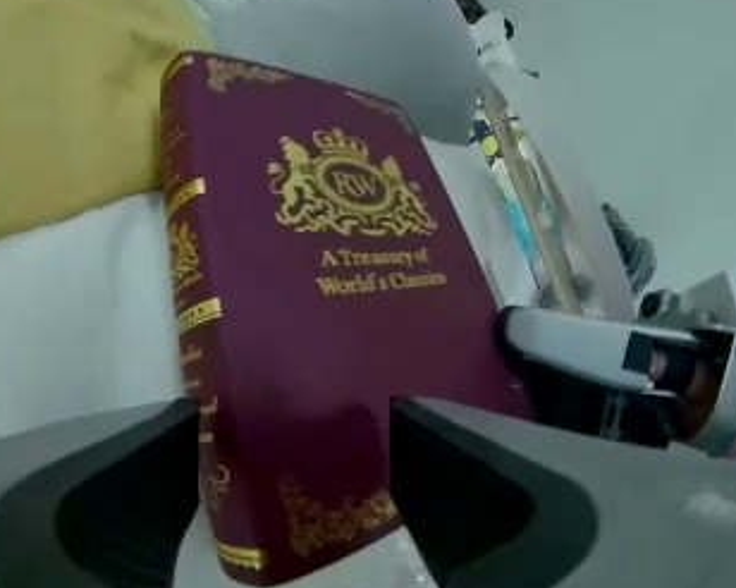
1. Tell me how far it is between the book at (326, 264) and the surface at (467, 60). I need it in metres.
0.354 metres
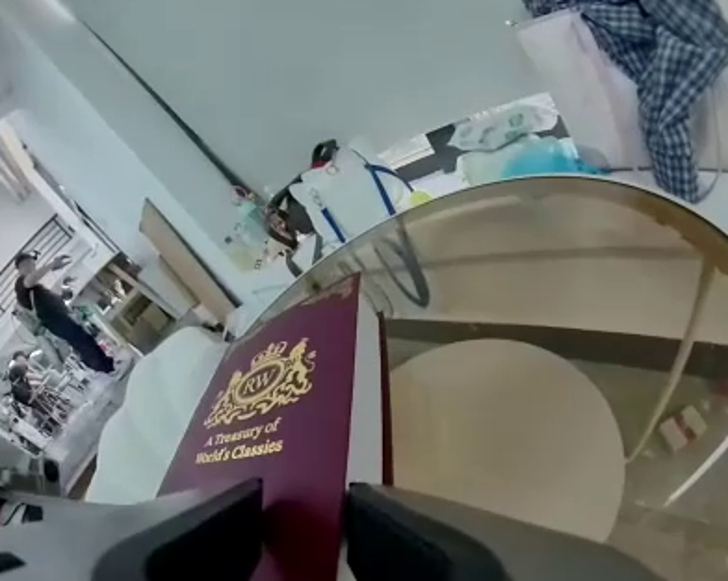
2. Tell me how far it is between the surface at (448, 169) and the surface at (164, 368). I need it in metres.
0.915 metres
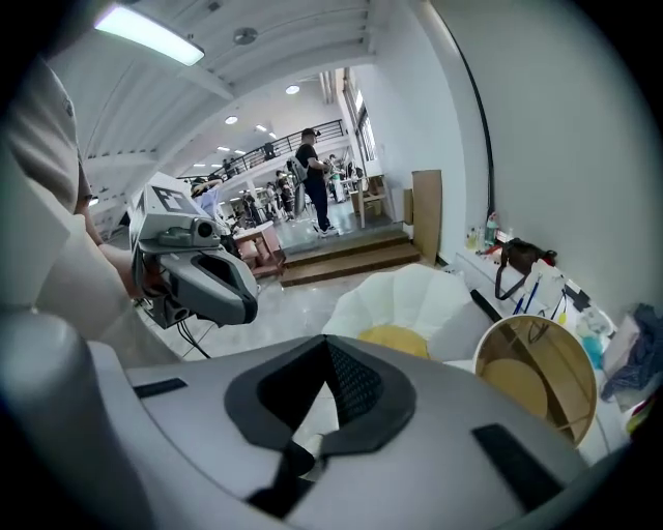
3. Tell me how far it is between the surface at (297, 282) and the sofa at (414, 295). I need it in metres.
1.497 metres
